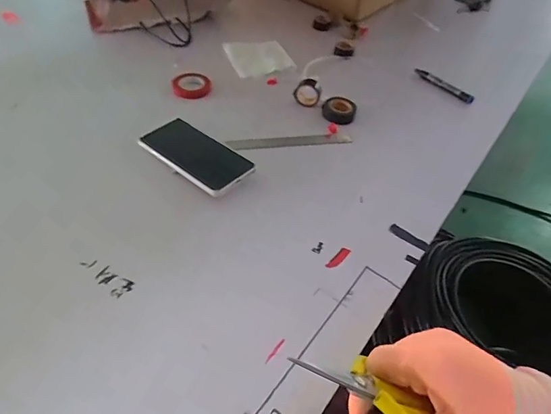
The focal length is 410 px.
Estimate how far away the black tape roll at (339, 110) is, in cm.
67.3
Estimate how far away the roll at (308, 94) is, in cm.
68.1
